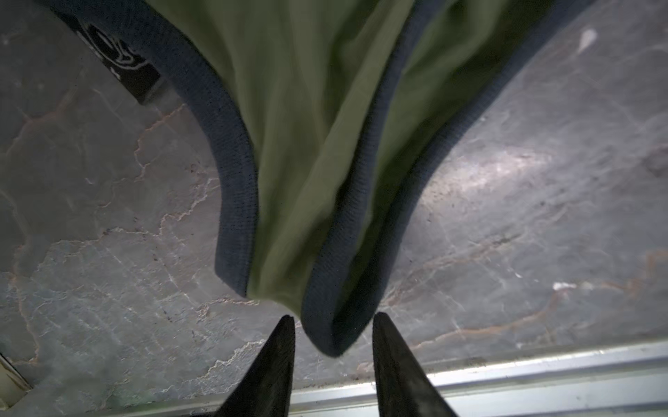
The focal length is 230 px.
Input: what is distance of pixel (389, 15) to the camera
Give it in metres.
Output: 0.077 m or so.
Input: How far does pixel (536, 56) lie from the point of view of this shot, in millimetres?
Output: I'd say 80 mm.
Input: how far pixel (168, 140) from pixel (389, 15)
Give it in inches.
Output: Somewhere around 4.1 in.
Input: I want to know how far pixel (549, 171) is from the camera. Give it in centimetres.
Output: It's 9.1 cm away.
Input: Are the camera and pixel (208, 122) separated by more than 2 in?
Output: yes
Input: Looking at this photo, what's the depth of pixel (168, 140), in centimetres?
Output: Roughly 10.7 cm from the viewpoint.
